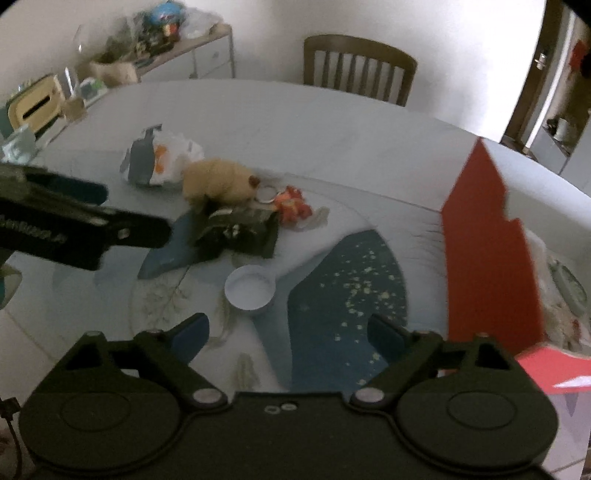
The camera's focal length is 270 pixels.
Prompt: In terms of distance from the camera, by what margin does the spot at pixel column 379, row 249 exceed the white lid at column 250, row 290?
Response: approximately 1.6 inches

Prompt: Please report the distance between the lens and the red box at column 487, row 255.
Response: approximately 6.8 inches

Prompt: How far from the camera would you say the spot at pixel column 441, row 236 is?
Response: approximately 10.7 inches

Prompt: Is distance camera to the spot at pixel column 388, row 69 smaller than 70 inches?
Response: yes

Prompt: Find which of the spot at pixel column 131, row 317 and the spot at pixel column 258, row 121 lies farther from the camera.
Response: the spot at pixel column 258, row 121

